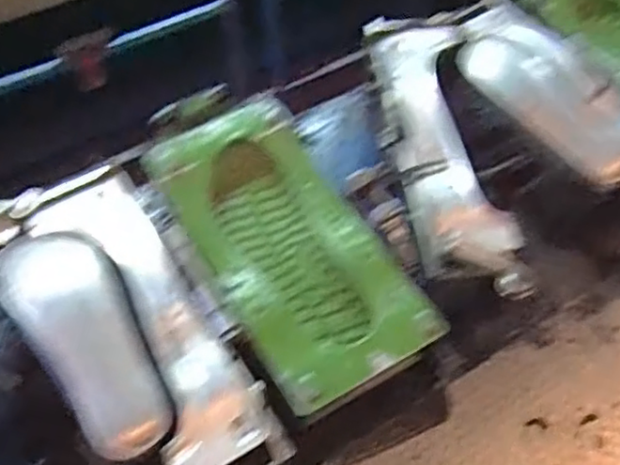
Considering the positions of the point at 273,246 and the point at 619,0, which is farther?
the point at 619,0

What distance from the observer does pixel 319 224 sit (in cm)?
75.1

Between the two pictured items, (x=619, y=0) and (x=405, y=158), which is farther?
(x=619, y=0)

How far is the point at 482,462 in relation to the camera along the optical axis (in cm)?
141.9

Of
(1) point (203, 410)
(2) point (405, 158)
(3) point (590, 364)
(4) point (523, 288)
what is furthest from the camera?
(3) point (590, 364)

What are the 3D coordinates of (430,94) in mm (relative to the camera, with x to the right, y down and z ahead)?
(147, -167, 824)

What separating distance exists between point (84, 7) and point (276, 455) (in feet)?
3.562

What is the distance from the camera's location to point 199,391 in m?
0.618

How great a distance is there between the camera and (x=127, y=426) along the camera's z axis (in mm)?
592

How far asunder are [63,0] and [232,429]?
100.2 cm

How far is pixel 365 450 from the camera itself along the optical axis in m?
1.388

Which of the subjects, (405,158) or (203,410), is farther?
(405,158)

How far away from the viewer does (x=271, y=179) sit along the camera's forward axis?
31.22 inches

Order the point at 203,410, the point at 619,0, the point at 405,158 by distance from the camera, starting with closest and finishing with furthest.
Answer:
the point at 203,410 < the point at 405,158 < the point at 619,0

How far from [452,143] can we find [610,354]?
109.1 centimetres

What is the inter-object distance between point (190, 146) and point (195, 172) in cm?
3.2

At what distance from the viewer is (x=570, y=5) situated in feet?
3.160

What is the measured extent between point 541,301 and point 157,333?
0.535 meters

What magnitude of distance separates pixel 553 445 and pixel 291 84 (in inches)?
40.51

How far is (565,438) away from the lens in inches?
58.57

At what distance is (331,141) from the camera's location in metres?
1.040

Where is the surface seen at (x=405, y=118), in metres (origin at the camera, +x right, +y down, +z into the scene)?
(0.116, -0.136, 0.819)

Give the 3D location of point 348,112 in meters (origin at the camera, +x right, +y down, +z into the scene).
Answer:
(0.060, -0.183, 1.039)
